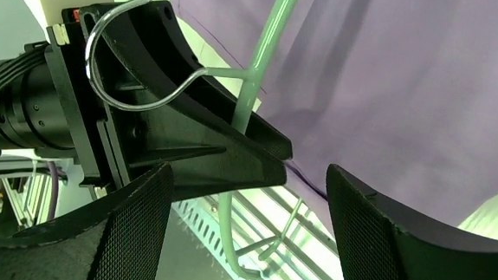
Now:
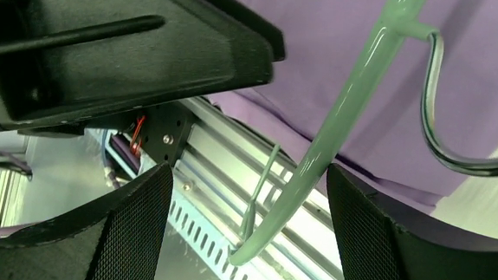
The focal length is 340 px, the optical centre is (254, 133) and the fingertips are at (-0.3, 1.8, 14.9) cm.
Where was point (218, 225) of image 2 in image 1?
[242, 245]
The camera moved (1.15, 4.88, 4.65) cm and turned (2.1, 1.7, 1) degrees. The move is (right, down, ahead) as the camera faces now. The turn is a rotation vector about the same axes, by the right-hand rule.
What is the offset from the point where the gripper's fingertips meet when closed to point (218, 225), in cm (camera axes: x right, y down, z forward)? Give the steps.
In image 1: (242, 245)
Lens distortion: small
Corrected for the turn = (242, 245) rotated by (-2.1, -1.7, -1) degrees = (234, 259)
Shift in y = 259 - 225 = 34 px
Pixels from centre = 259 - 133 = 126 px
Depth = (focal length * move down - pixels from centre * move ahead) / shift = (340 * 4.88 - 126 * 4.65) / 34 = (1659.2 - 585.9) / 34 = 1073.3 / 34 = 31.6 cm
Right of the camera = (x - centre x) * depth / focal length = (218 - 254) * 31.6 / 340 = -3.3 cm
Down from the camera = (y - centre y) * depth / focal length = (225 - 133) * 31.6 / 340 = 8.6 cm
Offset = (right, down, depth) - fingertips = (-3.3, 8.6, 31.6) - (-0.3, 1.8, 14.9) = (-3.0, 6.8, 16.7) cm
Between the fingers? no
